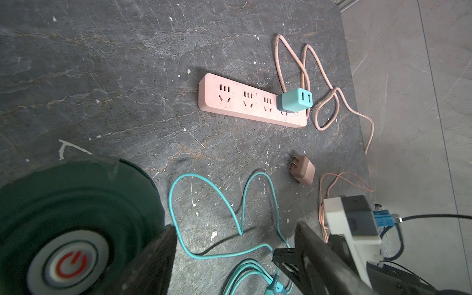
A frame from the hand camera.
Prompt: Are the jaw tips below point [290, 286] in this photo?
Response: no

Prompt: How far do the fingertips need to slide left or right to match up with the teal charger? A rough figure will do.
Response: right by 9cm

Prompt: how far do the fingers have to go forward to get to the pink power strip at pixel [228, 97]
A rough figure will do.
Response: ~17cm

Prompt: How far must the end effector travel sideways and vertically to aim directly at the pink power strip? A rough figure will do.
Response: left by 1cm, up by 3cm

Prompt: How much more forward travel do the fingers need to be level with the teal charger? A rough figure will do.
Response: ~19cm

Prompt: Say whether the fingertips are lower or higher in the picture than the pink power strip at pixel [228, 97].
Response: lower

